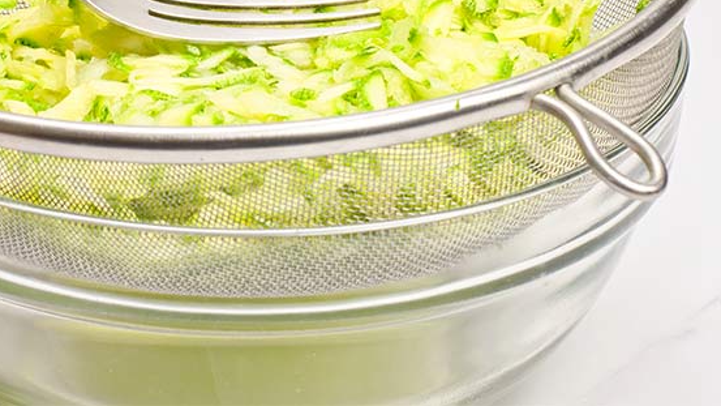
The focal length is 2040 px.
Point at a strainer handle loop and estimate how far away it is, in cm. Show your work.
Position in the image: (591, 150)
Opposite edges: (540, 94), (661, 192)
Size in the image = sqrt((661 - 540)^2 + (192 - 94)^2) = 156 px
Physical size: about 2.8 cm
Depth = focal length * physical size / size in the image = 2040 * 2.8 / 156 = 36.6 cm
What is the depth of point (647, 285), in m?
0.485
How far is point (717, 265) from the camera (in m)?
0.490
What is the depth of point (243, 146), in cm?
36.2
